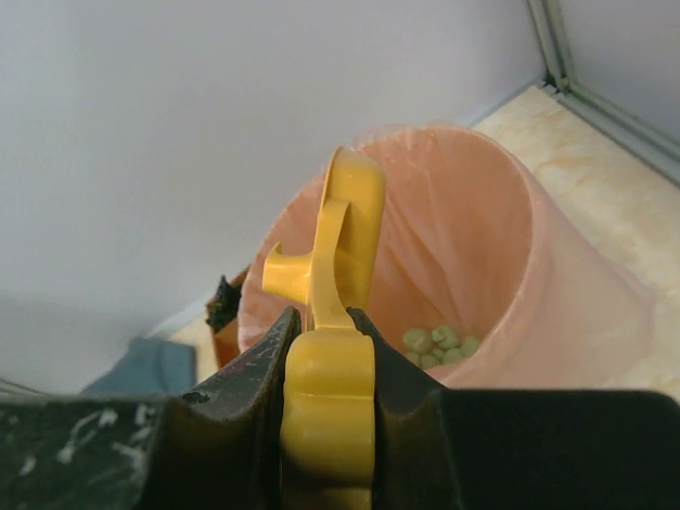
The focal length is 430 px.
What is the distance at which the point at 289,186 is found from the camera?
707 mm

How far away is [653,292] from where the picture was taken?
40.4 centimetres

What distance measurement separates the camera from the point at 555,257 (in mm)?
235

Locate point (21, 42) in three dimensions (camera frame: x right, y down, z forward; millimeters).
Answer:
(-376, -250, 496)

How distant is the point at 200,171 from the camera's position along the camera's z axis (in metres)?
0.66

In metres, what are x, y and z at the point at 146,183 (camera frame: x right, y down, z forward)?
(-0.297, -0.109, 0.649)

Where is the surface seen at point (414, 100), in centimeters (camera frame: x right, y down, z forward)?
(11.5, -23.7, 65.2)

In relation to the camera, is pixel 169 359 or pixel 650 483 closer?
pixel 650 483

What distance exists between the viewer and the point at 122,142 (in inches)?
23.60

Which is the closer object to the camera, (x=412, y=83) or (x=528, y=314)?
(x=528, y=314)

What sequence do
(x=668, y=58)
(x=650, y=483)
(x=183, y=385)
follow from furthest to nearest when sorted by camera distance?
(x=183, y=385)
(x=668, y=58)
(x=650, y=483)

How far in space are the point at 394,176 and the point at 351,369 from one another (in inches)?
11.99

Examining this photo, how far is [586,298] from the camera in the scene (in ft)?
0.82

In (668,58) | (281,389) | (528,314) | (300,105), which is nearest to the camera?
(281,389)

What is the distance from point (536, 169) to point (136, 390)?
0.74m

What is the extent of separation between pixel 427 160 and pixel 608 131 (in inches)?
13.65

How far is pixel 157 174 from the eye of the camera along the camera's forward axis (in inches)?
25.34

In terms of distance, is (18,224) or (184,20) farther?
(18,224)

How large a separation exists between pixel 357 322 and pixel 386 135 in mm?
260

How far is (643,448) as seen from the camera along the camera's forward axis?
0.03 metres

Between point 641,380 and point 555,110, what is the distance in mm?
392

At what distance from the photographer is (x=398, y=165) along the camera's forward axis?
0.36 meters
